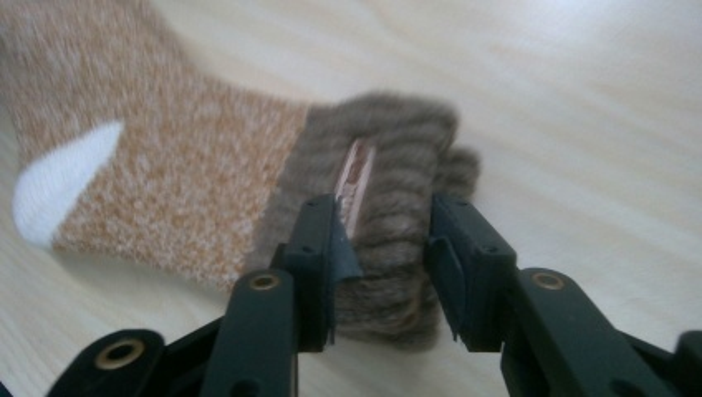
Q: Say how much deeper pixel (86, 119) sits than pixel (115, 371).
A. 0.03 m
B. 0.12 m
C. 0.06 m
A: B
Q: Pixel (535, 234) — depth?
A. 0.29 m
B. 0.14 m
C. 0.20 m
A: B
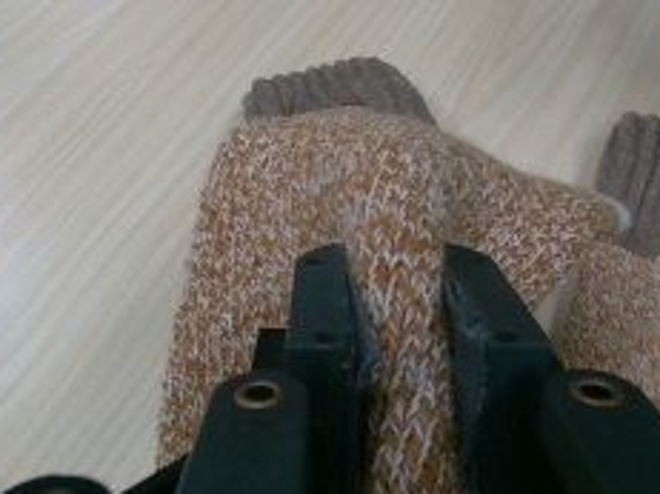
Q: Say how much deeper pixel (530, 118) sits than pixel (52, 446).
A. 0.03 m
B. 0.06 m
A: B
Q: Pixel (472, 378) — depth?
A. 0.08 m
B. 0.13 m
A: A
